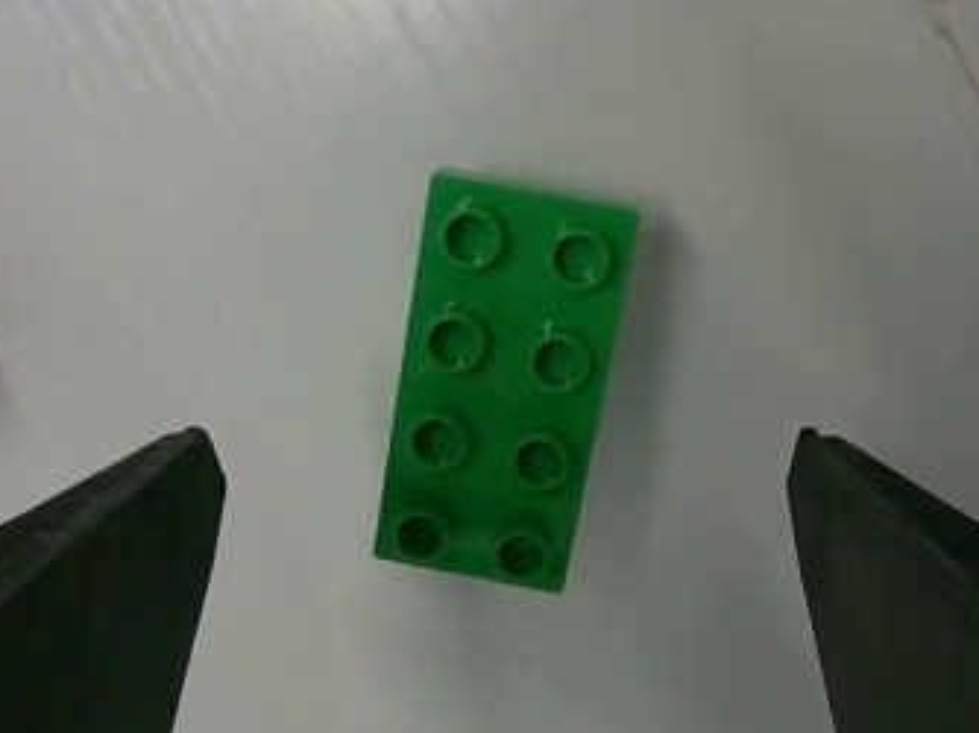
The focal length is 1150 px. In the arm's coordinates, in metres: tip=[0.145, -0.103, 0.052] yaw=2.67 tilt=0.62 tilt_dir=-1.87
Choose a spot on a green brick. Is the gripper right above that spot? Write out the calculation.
Green brick: pixel (520, 288)
Going straight down, the gripper lands at: (529, 402)
Gap right in the image ≈ -0.001 m
Gap up in the image ≈ 0.017 m
Image right, in the arm's axes = (cos(yaw), sin(yaw)) = (cos(2.67), sin(2.67)) = (-0.891, 0.454)
Image up, in the arm's axes = (-sin(yaw), cos(yaw)) = (-0.454, -0.891)
Move = gap right × image right + gap up × image up = -0.001 × (-0.891, 0.454) + 0.017 × (-0.454, -0.891) = (-0.007, -0.016) m
Goal = tip + move = (0.145, -0.103) + (-0.007, -0.016) = (0.138, -0.119) m
Length of the move = √((-0.007)² + (-0.016)²) = 0.017 m
Lined up (within 0.02 m)? 0.017 < 0.02, so yes
